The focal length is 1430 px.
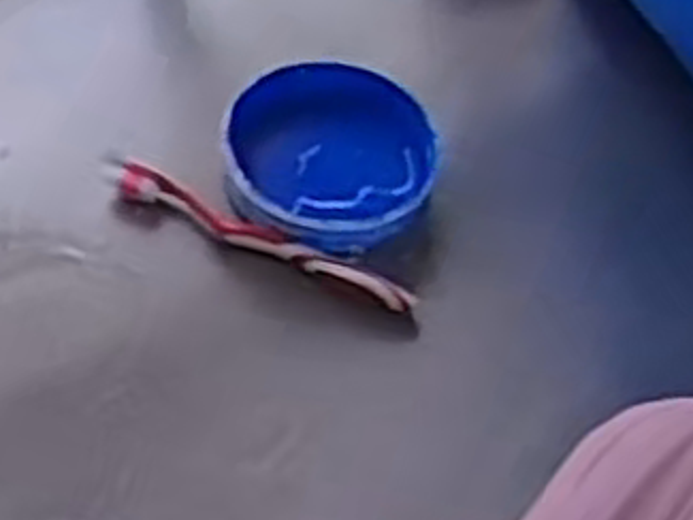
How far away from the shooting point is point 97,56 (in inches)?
38.65

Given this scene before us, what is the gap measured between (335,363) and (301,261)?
0.07 m

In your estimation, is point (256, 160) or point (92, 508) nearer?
point (92, 508)

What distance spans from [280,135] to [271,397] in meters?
0.17

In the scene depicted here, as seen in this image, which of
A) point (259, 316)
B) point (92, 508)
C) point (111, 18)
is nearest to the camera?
point (92, 508)

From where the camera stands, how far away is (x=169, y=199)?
80.1cm

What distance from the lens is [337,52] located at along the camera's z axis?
3.391 ft

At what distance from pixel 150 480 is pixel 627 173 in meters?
0.33

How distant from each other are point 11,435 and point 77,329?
0.07 m

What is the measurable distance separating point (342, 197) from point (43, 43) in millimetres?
275

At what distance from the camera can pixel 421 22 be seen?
102.7 cm

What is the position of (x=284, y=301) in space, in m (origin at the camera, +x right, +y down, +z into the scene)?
(-0.034, 0.023, 0.775)

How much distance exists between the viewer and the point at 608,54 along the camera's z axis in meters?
0.88

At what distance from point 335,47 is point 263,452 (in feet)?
1.32

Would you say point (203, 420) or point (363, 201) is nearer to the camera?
point (203, 420)

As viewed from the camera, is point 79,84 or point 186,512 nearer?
point 186,512

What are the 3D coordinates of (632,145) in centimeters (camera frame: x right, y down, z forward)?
(16.2, -6.5, 83.6)

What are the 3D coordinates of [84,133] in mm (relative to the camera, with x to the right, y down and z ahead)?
(-184, -89, 992)

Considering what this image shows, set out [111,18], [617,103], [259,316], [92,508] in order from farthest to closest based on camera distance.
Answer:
1. [111,18]
2. [617,103]
3. [259,316]
4. [92,508]

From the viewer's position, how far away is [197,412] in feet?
2.37

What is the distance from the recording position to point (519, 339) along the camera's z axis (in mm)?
773

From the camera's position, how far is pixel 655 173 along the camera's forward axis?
82.9cm

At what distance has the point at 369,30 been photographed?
40.33 inches
